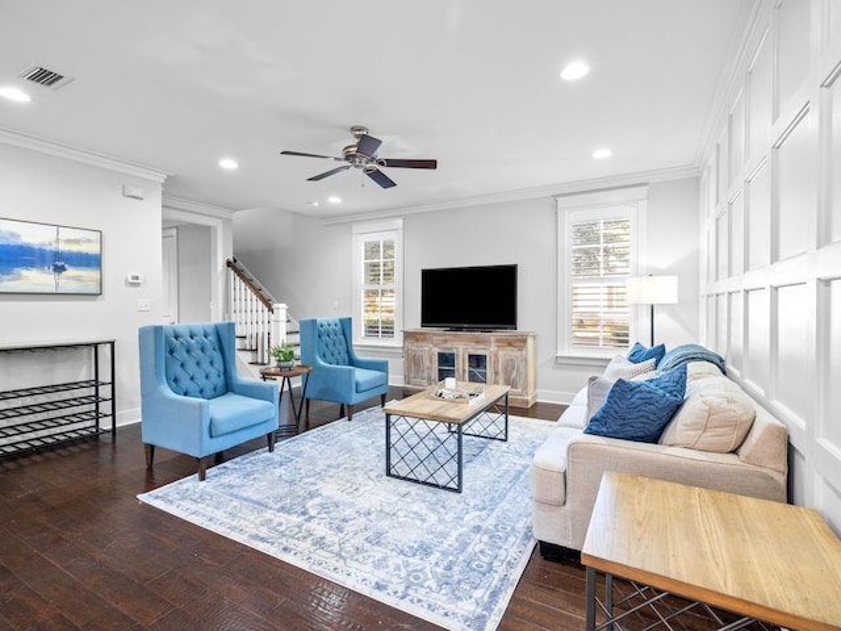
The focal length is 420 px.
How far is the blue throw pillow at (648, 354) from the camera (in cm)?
350.0
